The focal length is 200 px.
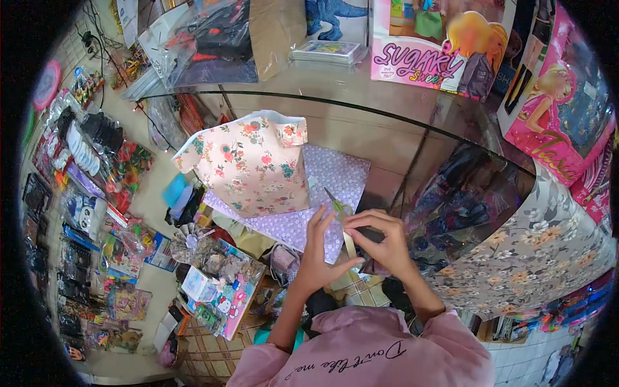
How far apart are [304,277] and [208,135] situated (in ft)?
1.03

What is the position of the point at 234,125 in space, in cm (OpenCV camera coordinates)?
(-15.8, -11.9, 31.8)

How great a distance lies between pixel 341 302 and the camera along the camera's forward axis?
1.27m

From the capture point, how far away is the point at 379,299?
125.0cm

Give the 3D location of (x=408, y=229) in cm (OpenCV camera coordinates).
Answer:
(30.3, 13.3, 64.9)

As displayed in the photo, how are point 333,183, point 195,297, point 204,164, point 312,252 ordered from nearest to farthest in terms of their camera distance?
point 312,252 → point 204,164 → point 333,183 → point 195,297

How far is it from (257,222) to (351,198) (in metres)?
0.28

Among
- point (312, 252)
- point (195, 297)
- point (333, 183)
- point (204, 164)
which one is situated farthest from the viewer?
point (195, 297)

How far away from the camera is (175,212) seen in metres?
1.05

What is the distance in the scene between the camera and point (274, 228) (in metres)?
0.55

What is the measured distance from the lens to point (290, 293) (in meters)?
0.33

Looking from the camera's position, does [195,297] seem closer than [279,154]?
No

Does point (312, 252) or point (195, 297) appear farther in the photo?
point (195, 297)

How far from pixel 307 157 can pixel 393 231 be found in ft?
1.41

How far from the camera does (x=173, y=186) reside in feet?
3.58

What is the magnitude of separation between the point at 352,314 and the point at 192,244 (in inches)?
30.22

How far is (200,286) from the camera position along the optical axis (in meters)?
0.76

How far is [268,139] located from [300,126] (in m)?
0.08

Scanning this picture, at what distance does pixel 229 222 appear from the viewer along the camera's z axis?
3.427 feet

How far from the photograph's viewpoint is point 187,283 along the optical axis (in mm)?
759

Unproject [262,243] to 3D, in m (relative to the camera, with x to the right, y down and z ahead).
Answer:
(-0.360, 0.309, 1.132)

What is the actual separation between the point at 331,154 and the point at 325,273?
408 mm

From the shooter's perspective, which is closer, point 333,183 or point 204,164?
point 204,164
